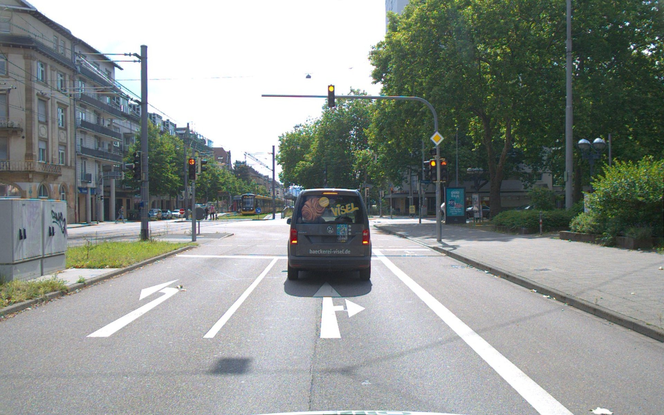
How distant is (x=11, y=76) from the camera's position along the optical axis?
162ft

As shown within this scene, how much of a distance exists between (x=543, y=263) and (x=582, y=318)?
5780 millimetres

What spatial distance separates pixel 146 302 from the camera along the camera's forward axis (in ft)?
28.4

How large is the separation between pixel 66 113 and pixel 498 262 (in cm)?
5456

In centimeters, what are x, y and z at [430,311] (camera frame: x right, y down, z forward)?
(137, 151, 826)

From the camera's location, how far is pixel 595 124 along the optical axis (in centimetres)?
3943

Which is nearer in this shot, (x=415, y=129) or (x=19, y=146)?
(x=415, y=129)

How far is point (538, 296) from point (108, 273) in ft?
27.5

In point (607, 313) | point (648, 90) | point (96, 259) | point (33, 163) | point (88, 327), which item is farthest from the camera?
point (33, 163)

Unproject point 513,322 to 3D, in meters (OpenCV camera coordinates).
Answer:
(2.34, 1.51, 7.44)

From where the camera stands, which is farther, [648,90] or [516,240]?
[648,90]

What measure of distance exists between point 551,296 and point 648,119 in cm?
3407

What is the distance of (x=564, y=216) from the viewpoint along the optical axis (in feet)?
80.5

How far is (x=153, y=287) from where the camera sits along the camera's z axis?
406 inches

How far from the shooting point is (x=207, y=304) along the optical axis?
867 cm

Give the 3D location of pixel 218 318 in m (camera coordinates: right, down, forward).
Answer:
(-1.61, 1.47, 7.56)

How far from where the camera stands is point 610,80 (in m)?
36.6

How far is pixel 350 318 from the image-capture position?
25.4 ft

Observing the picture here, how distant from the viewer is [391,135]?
43.2 metres

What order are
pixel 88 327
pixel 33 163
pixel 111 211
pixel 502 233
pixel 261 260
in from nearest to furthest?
pixel 88 327
pixel 261 260
pixel 502 233
pixel 33 163
pixel 111 211

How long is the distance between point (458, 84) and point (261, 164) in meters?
34.0

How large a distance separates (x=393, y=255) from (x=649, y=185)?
7.82 meters

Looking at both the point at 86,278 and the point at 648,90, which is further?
the point at 648,90
